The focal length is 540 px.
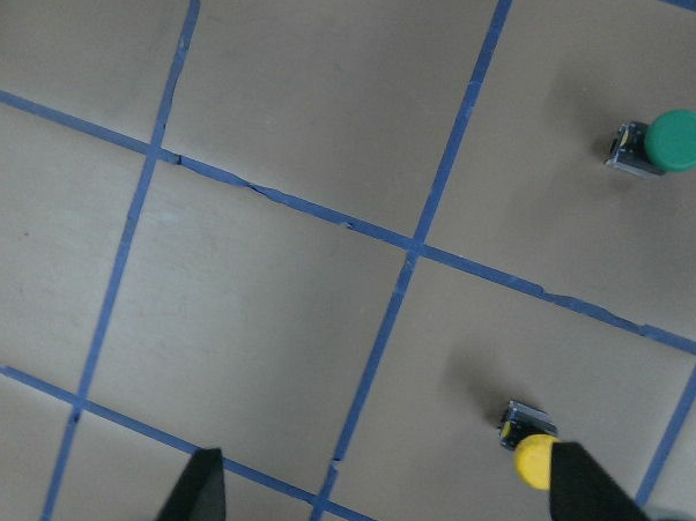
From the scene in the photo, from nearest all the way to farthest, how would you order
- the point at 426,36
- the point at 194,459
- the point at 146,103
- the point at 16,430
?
the point at 194,459 < the point at 426,36 < the point at 146,103 < the point at 16,430

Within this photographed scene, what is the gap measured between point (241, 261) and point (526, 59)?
28.1cm

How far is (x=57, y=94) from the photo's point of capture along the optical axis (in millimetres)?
470

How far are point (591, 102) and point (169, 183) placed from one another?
348 mm

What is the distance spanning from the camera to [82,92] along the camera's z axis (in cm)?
46.6

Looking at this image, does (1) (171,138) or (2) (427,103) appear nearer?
(2) (427,103)

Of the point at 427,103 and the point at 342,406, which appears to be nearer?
the point at 427,103

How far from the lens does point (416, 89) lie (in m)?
0.429

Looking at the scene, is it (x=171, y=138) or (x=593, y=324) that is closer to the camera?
(x=593, y=324)

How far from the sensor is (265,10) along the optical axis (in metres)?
0.439

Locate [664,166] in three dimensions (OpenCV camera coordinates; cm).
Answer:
(20.0, -5.9, 34.2)

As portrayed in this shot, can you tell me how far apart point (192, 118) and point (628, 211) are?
0.359 m

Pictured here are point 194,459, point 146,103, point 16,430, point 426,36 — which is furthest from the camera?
point 16,430

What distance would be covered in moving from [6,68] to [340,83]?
30.1 cm

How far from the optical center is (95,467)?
1.636ft

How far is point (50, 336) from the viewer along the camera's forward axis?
49.2 cm

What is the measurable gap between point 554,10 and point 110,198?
395 millimetres

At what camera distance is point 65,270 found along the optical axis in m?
0.484

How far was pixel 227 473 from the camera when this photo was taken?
0.481 metres

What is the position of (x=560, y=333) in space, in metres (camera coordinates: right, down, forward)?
(0.169, 0.058, 0.431)

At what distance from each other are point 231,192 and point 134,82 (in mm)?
126

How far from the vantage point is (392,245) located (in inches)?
17.43

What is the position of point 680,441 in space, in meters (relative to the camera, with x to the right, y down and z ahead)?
(0.264, 0.144, 0.426)
